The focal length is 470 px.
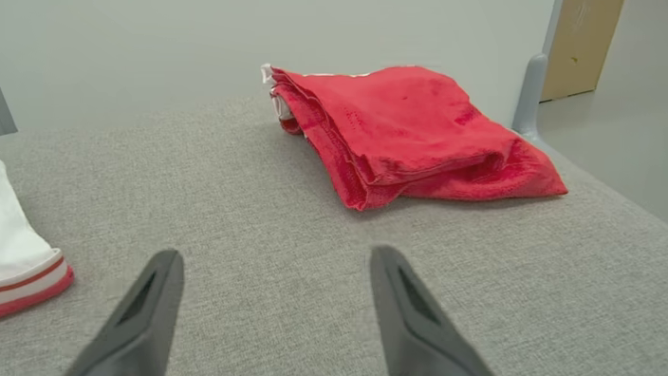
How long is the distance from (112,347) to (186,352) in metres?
0.145

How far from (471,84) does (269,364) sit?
893mm

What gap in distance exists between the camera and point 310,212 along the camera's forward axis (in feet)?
0.979

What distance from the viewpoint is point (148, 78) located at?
0.723 m

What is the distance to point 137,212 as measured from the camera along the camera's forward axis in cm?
28.8

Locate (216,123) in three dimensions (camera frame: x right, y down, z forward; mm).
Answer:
(-104, -57, 410)

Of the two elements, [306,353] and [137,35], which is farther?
[137,35]

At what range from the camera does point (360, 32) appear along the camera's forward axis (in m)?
0.839

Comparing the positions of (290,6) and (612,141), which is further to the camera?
(612,141)

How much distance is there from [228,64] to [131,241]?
55.8 centimetres

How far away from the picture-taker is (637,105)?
1586 millimetres

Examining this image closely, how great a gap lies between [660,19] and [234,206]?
8.580 feet

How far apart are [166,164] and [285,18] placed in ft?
1.640

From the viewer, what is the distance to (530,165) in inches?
12.41

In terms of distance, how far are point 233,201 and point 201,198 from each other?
0.072 ft

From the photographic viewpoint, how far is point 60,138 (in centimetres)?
38.8

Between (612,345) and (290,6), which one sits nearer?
(612,345)

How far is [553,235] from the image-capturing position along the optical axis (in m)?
0.299

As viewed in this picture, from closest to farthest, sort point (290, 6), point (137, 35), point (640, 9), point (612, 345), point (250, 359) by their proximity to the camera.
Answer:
point (250, 359)
point (612, 345)
point (137, 35)
point (290, 6)
point (640, 9)

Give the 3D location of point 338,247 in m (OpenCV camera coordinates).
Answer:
(0.002, 0.034, 0.272)

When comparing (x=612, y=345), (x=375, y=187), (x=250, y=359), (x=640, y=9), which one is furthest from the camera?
(x=640, y=9)

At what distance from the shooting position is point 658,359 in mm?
234

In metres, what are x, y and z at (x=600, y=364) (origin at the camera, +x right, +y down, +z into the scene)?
(0.121, 0.081, 0.227)
